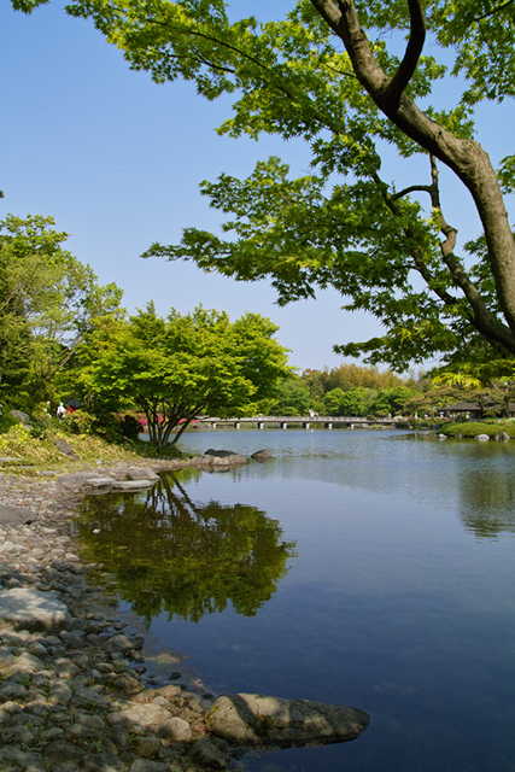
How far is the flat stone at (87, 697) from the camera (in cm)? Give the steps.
Endpoints: (72, 699), (107, 703)
True span ≈ 26.7 cm
Apparent span = √((107 - 72)² + (703 - 699)²) = 35 px
Focal length ≈ 480 px
Distance = focal length · true span / apparent span = 480 · 26.7 / 35 = 366.2 cm
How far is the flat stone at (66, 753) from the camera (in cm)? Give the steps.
Endpoints: (43, 753), (84, 751)
True span ≈ 23.8 cm
Apparent span = √((84 - 43)² + (753 - 751)²) = 41 px
Distance = focal length · true span / apparent span = 480 · 23.8 / 41 = 278.6 cm
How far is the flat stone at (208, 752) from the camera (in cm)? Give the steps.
Endpoints: (195, 739), (225, 768)
True span ≈ 27.6 cm
Apparent span = √((225 - 195)² + (768 - 739)²) = 42 px
Distance = focal length · true span / apparent span = 480 · 27.6 / 42 = 315.4 cm
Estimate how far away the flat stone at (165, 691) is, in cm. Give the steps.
Endpoints: (154, 696), (180, 687)
True span ≈ 23.1 cm
Apparent span = √((180 - 154)² + (696 - 687)²) = 28 px
Distance = focal length · true span / apparent span = 480 · 23.1 / 28 = 396.0 cm
